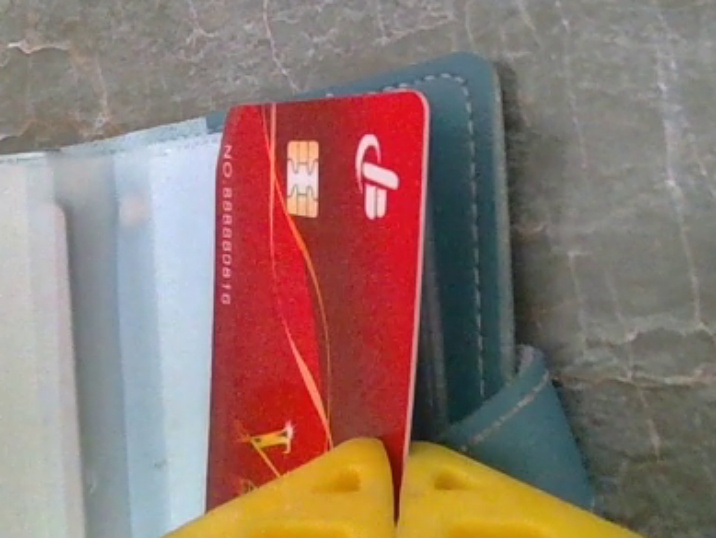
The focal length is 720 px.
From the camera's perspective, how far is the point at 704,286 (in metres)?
0.088

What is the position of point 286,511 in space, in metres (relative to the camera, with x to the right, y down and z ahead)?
(-0.007, 0.024, 0.076)

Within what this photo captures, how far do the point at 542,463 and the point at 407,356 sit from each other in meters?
0.023

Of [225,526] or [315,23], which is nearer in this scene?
[225,526]

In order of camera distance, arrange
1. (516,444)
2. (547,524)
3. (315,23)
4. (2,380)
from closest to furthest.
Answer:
1. (547,524)
2. (516,444)
3. (315,23)
4. (2,380)

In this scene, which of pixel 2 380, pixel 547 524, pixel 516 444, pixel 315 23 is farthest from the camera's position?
pixel 2 380

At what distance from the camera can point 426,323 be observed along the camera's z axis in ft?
0.331

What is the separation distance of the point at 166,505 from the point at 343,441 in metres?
0.056

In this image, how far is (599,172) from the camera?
94 millimetres

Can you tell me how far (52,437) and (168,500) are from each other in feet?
0.078

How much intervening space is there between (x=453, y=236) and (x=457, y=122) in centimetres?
1.6

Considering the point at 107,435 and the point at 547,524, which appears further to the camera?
the point at 107,435

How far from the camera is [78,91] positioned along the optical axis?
0.157m

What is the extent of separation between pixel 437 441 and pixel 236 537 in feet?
0.109

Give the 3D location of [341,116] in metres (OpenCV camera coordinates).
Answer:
(-0.002, -0.020, 0.095)

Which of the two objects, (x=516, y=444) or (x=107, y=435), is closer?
(x=516, y=444)

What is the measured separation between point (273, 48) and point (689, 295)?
0.079m

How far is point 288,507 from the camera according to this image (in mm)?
76

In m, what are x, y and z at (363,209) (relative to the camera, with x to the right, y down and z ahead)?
(0.001, -0.008, 0.092)

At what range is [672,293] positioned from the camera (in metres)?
0.090

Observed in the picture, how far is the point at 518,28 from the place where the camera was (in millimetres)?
99

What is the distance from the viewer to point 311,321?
10.3 centimetres

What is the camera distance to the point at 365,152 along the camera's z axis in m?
0.091
